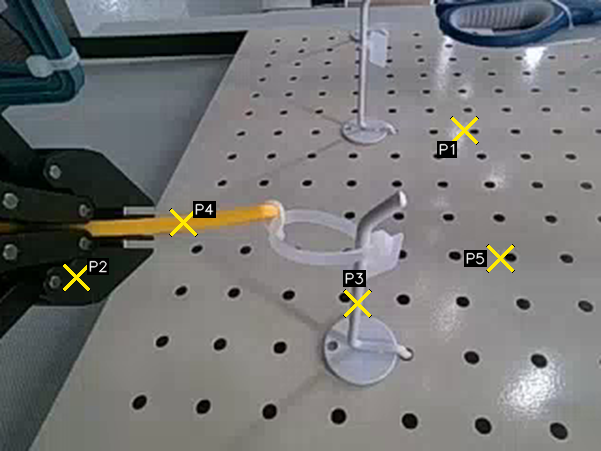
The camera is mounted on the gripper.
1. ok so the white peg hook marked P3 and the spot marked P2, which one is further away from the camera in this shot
the white peg hook marked P3
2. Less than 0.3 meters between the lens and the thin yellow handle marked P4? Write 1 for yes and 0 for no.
1
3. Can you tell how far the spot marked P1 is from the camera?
0.290 meters
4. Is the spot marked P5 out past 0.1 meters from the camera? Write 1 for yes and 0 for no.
1
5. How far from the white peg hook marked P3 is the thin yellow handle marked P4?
0.067 meters
